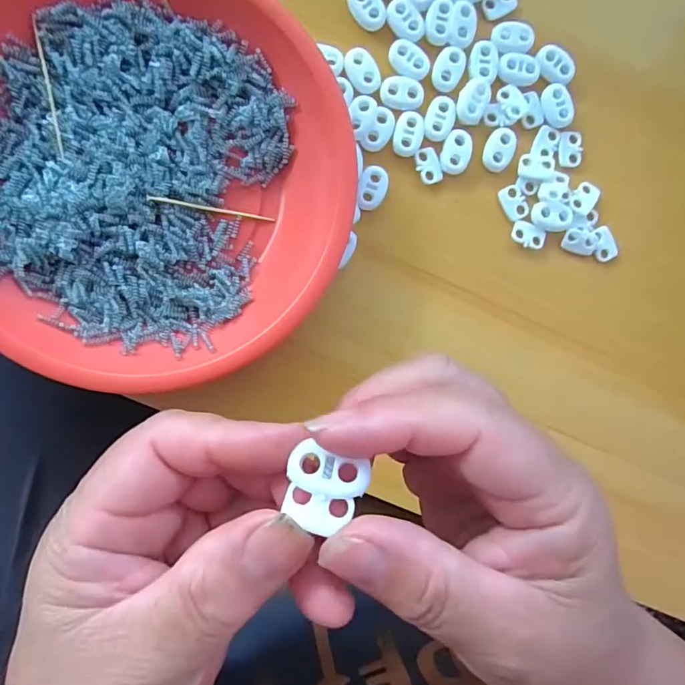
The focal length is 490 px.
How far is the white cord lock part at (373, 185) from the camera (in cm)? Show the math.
Edges: (376, 165), (368, 211)
Physical size ≈ 2.4 cm
Size in the image = √((376 - 368)² + (211 - 165)²) = 47 px
Depth = focal length × physical size / size in the image = 490 × 2.4 / 47 = 25.0 cm
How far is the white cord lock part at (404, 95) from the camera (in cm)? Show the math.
Edges: (379, 93), (424, 93)
Physical size ≈ 2.3 cm
Size in the image = 424 - 379 = 45 px
Depth = focal length × physical size / size in the image = 490 × 2.3 / 45 = 25.0 cm
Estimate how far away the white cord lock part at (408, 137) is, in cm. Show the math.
Edges: (414, 111), (403, 157)
Physical size ≈ 2.4 cm
Size in the image = √((414 - 403)² + (157 - 111)²) = 47 px
Depth = focal length × physical size / size in the image = 490 × 2.4 / 47 = 25.0 cm
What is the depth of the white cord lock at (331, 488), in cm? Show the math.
Edges: (336, 454), (306, 532)
Physical size ≈ 2.2 cm
Size in the image = √((336 - 306)² + (532 - 454)²) = 84 px
Depth = focal length × physical size / size in the image = 490 × 2.2 / 84 = 12.8 cm
